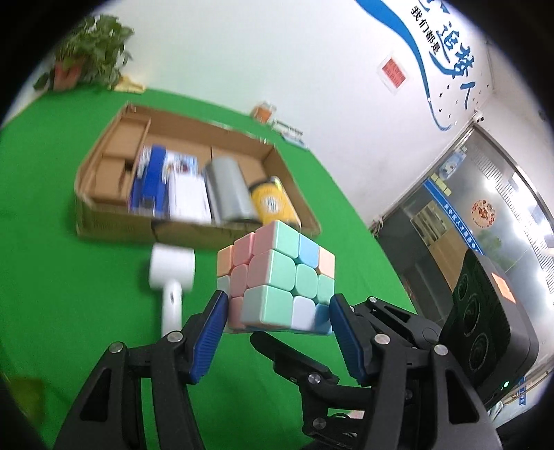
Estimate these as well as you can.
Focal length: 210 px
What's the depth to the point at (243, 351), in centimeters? 25.5 centimeters.
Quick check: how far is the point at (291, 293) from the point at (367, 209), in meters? 2.228 meters.
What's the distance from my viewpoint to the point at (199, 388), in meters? 0.192 meters.
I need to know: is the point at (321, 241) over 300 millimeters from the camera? Yes.
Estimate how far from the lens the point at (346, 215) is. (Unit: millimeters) 738 millimeters.
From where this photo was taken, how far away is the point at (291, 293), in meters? 0.106 meters.
